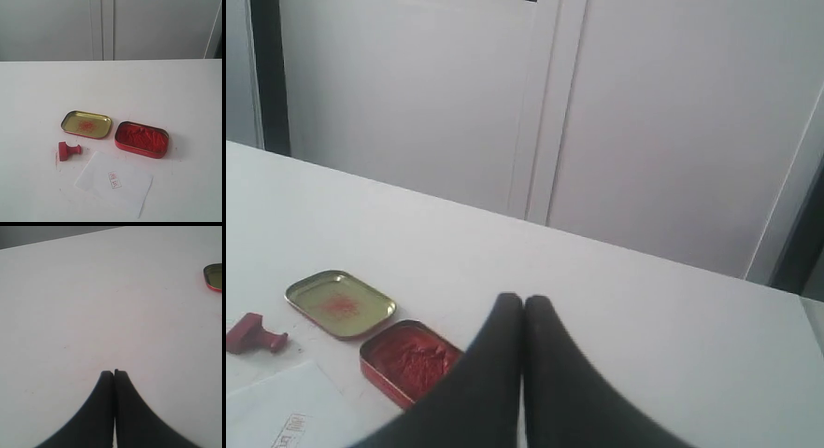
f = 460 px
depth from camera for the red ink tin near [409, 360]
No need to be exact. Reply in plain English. Somewhere near 50 cm.
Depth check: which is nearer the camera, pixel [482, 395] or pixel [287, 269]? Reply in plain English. That's pixel [482, 395].
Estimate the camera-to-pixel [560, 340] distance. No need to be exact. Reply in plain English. Maybe 9 cm.
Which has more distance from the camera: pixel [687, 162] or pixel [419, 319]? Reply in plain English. pixel [687, 162]
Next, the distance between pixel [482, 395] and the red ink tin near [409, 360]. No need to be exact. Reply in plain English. About 46 cm.
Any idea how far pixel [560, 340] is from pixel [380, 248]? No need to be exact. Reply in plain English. Around 66 cm.
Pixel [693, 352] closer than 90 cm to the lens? Yes
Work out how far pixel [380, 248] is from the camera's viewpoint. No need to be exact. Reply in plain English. The camera is 71 cm from pixel [380, 248].
